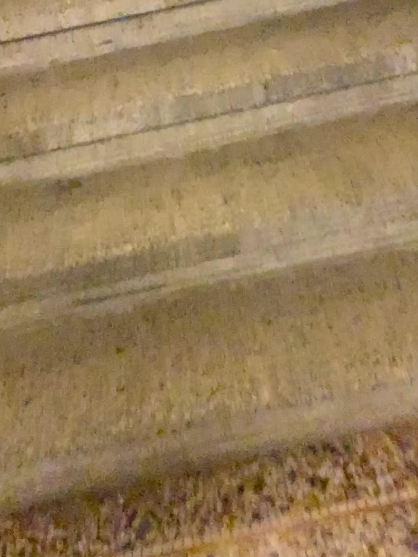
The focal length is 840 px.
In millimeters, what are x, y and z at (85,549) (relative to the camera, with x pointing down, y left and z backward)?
(469, 216, -1520)

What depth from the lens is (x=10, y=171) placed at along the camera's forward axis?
6.25 ft

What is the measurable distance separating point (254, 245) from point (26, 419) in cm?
56

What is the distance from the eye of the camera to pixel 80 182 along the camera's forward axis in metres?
1.91

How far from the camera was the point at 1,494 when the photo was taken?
156cm

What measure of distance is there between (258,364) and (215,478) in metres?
0.22

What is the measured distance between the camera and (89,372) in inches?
64.4

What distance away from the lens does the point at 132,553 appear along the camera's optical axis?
1.50 meters

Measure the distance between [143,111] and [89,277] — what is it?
43 centimetres

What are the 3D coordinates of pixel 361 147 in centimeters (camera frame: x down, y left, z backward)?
(-29, -34, -183)

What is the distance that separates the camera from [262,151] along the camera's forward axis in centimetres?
190

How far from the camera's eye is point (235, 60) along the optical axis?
6.43ft

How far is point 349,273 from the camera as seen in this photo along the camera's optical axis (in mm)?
1747

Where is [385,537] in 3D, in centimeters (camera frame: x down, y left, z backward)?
(42, -29, -144)

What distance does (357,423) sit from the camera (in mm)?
1548
